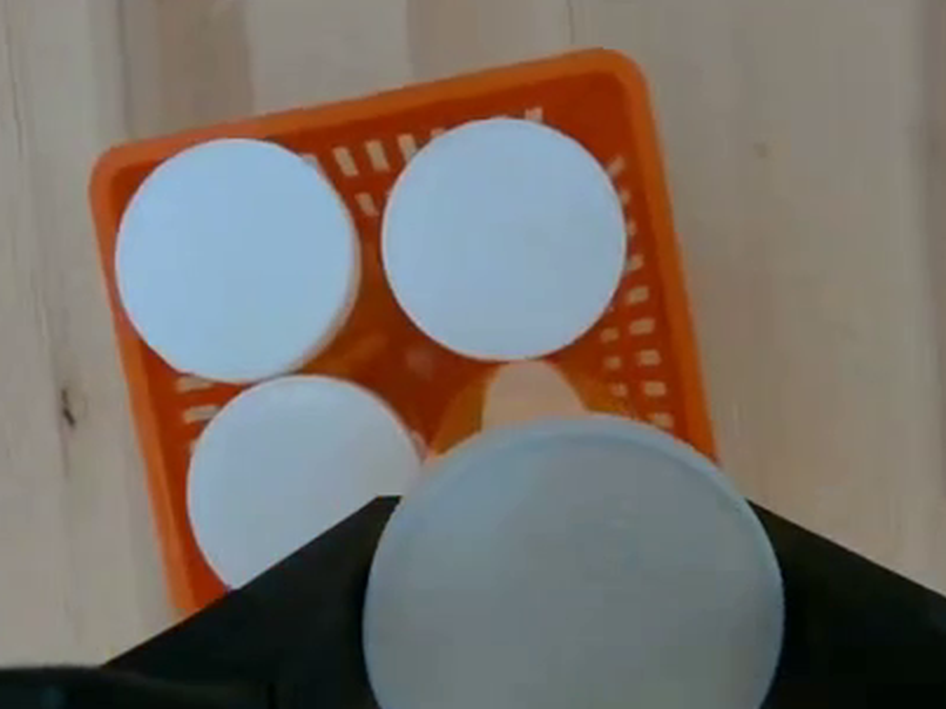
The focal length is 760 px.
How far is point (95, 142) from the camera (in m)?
0.207
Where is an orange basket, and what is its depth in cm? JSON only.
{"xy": [576, 90], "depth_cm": 15.1}
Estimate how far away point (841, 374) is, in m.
0.210
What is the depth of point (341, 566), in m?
0.081
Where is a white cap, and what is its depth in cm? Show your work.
Pixel: (238, 252)
Edges: (150, 175), (321, 346)
Size in pixels = √((321 - 150)² + (346 - 175)²) = 242 px
Actual size ≈ 4.5 cm
Distance = focal length × actual size / size in pixels = 760 × 4.5 / 242 = 14.1 cm
